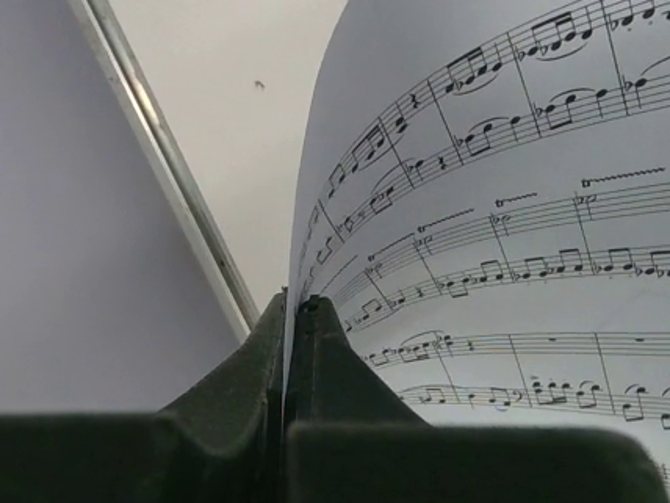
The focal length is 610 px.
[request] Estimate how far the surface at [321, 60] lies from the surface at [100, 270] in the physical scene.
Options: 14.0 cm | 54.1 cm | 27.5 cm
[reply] 14.0 cm
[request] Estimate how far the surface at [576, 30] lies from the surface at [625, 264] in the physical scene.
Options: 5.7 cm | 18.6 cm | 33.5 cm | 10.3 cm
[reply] 5.7 cm
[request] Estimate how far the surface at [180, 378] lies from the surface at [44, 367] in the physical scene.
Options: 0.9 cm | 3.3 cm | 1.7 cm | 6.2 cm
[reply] 6.2 cm
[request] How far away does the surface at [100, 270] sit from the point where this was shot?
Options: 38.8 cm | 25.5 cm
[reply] 25.5 cm
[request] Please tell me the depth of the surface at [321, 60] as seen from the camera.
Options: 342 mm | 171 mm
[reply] 171 mm
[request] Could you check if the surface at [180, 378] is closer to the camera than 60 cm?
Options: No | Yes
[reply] Yes
